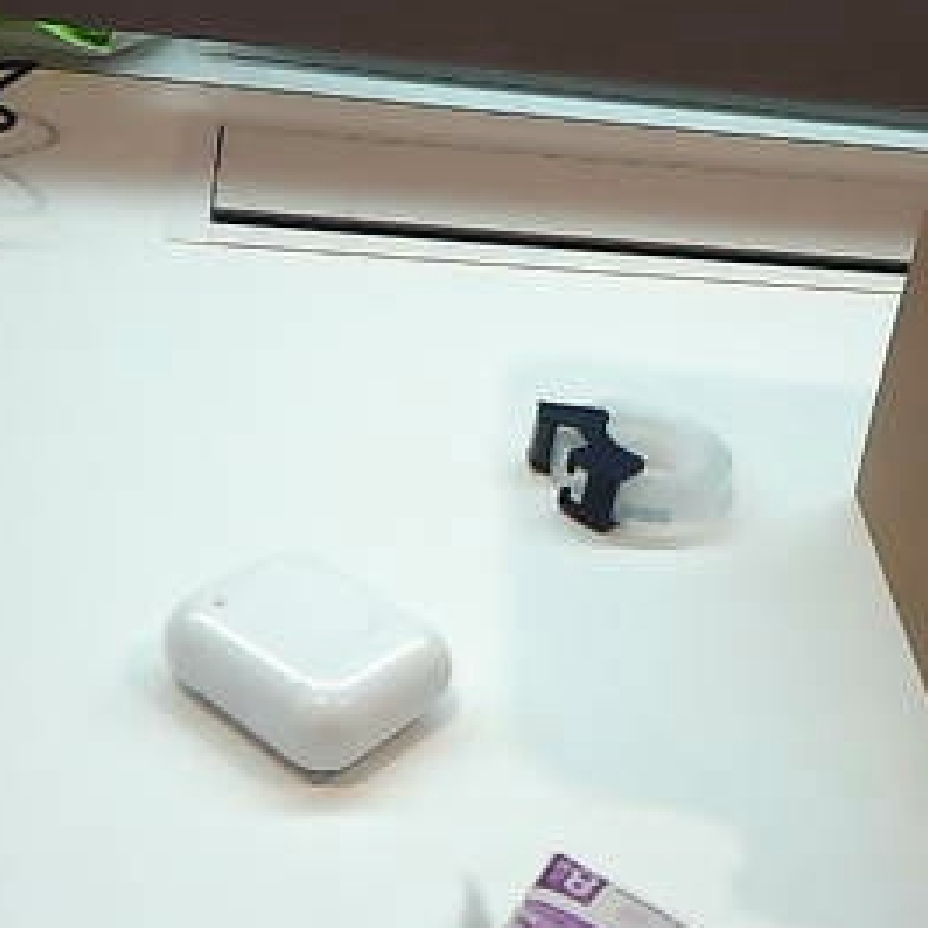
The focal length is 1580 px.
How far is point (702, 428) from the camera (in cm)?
44.9
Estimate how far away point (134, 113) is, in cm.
62.2
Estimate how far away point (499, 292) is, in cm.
53.5
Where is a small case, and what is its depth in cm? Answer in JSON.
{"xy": [309, 663], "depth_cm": 32.3}
